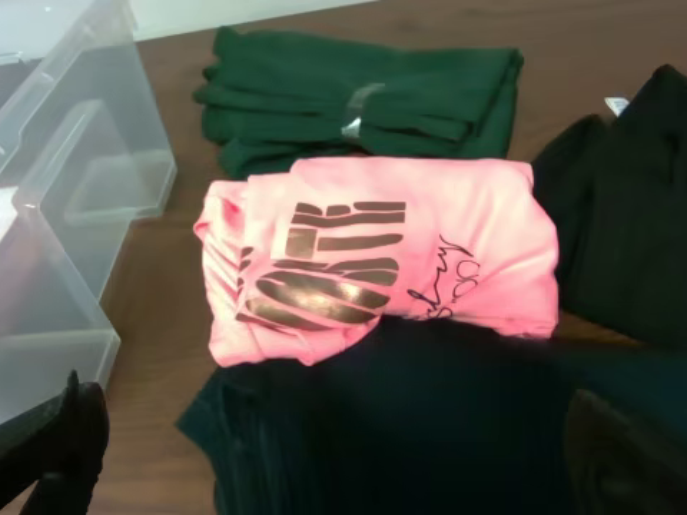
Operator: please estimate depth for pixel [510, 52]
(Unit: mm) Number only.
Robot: 374
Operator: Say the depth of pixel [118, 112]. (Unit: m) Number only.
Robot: 0.270
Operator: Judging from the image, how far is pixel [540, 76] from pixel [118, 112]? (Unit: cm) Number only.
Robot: 33.4
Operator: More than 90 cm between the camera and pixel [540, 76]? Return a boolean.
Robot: false
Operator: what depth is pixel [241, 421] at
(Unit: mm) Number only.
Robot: 206
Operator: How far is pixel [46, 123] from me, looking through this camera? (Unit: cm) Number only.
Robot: 21.0
